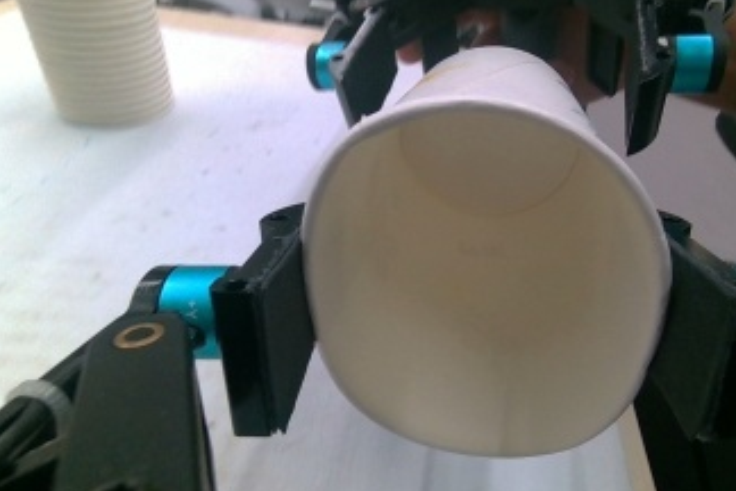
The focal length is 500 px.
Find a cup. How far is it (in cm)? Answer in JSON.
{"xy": [487, 251], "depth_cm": 12.9}
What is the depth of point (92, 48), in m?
0.288
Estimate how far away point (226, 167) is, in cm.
30.3
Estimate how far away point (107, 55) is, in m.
0.294
